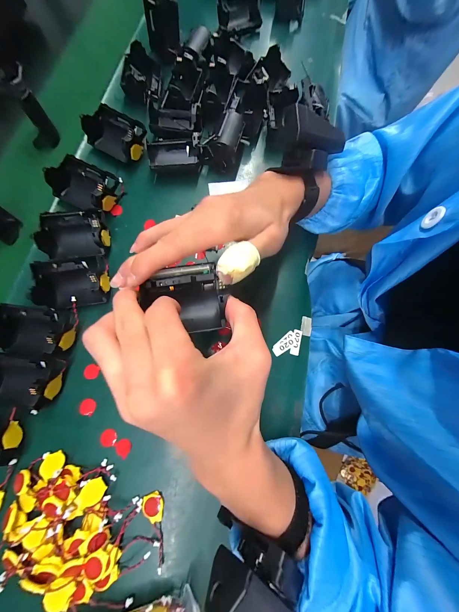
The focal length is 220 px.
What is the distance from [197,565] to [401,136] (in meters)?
0.490

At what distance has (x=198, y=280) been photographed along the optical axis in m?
0.189

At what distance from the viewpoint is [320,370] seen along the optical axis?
1.368ft

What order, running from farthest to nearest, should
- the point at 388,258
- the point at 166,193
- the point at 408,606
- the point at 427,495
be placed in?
the point at 166,193, the point at 388,258, the point at 427,495, the point at 408,606

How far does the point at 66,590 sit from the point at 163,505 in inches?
3.75

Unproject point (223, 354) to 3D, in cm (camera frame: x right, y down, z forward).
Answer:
(-0.3, 2.9, 13.2)

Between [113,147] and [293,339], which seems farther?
[113,147]

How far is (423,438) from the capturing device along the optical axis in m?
0.179

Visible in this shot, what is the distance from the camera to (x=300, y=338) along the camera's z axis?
10.45 inches

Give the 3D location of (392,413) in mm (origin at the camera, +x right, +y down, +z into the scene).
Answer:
(156, 103, 211)

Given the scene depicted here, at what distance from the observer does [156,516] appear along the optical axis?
21.3 cm

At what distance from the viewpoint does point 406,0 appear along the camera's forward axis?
0.458 metres

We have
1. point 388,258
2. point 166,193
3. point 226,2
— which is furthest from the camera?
point 226,2

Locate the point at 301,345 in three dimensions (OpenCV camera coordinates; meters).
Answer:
(0.086, 0.048, 0.265)

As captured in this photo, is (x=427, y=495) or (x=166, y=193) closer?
(x=427, y=495)

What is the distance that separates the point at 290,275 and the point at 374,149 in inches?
6.91

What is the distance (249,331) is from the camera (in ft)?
0.483

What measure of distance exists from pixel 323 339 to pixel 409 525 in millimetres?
258

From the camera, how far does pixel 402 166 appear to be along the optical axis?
0.853 feet

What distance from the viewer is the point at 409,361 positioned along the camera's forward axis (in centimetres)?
24.2

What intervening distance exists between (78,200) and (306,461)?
392 millimetres

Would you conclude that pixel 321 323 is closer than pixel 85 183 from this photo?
No

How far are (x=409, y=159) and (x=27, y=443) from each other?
0.513 meters
